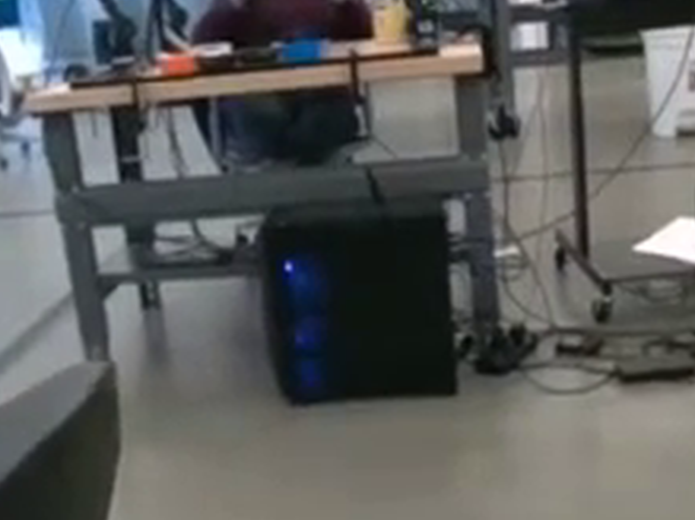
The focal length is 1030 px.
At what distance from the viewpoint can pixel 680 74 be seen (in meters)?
4.727

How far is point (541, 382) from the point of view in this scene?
2665 millimetres

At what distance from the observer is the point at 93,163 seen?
3.227 metres

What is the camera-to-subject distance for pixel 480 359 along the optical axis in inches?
108.39

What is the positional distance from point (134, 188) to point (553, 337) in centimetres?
124.6

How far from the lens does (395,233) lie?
2.561 m

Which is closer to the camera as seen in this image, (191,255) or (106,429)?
(106,429)

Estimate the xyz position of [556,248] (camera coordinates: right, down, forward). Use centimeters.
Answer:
(70.9, -4.0, 351.1)

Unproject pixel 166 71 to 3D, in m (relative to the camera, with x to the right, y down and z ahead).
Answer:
(-0.505, -0.529, 2.876)

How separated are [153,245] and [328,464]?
1.211 m

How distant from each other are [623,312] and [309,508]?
49.89 inches

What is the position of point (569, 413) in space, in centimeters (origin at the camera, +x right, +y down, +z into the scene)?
(52.7, 36.4, 246.7)

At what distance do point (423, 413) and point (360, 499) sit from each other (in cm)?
41.3

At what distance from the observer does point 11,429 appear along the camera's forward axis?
87 millimetres

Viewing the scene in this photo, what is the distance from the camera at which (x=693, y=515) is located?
199.5 cm

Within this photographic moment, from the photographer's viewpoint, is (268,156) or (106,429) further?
(268,156)

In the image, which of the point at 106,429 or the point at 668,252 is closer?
the point at 106,429

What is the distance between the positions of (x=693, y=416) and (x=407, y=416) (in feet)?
2.205

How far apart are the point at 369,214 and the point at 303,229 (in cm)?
17.1

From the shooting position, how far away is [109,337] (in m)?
3.278

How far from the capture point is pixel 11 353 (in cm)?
330.8
